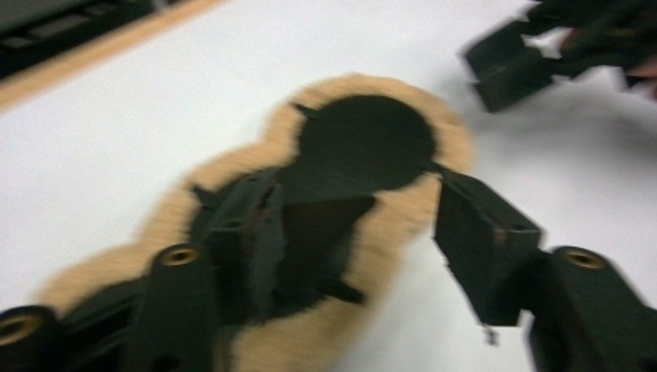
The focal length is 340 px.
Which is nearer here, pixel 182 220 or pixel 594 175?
pixel 182 220

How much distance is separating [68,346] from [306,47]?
1.050 ft

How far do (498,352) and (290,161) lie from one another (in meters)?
0.144

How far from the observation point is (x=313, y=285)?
0.148 meters

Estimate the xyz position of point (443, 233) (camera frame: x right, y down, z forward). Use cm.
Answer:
(3.3, 1.4, 9.7)

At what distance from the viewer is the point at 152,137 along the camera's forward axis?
261 millimetres

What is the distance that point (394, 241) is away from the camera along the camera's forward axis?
0.162 m

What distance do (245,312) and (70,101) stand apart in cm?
32.0

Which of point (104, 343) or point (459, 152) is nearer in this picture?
point (104, 343)

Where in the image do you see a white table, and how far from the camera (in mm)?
[116,117], 279 mm

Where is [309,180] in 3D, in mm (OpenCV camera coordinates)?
(-11, -3, 190)

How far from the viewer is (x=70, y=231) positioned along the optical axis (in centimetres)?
21.1

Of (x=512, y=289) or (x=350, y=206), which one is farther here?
(x=350, y=206)

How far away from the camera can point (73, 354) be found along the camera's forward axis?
0.063 metres

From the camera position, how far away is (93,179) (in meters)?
0.237

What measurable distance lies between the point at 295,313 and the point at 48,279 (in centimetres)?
15.3

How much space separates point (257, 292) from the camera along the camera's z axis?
7.9cm

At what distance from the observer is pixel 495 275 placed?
0.241 feet
